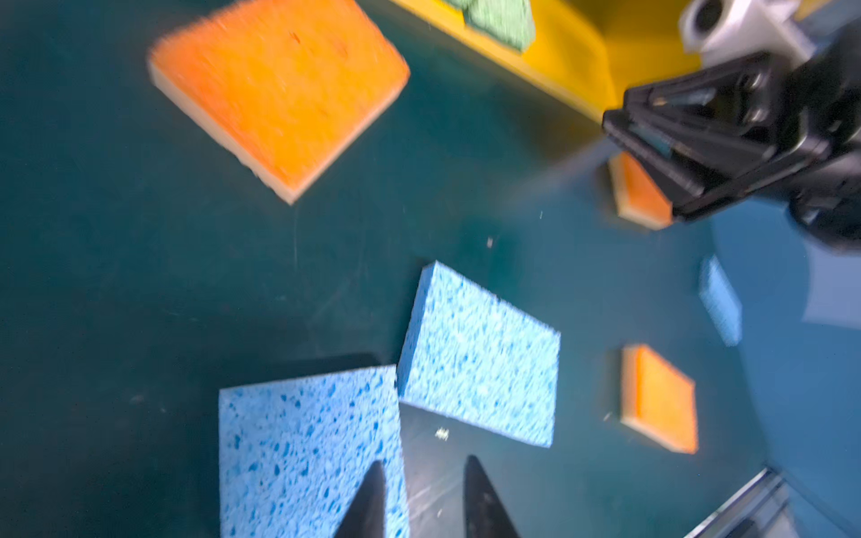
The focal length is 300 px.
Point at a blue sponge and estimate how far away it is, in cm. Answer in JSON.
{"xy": [306, 432], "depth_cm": 12.6}
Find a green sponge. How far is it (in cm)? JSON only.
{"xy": [500, 17], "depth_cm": 23.7}
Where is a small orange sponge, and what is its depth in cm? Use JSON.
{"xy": [282, 73], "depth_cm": 13.9}
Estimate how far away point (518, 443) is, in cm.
20.7
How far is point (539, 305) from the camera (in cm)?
24.3
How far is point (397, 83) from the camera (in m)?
0.176
